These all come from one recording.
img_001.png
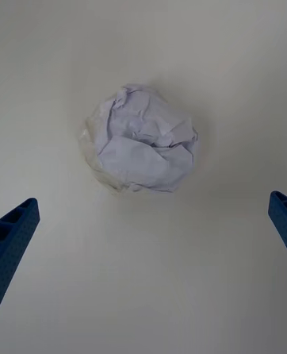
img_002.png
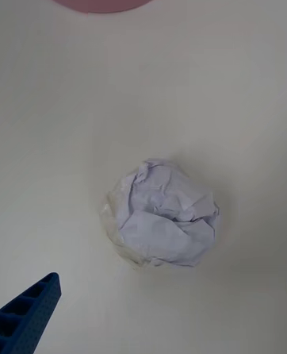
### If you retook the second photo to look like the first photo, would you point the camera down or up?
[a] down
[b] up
a

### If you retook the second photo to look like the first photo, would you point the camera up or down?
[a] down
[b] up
a

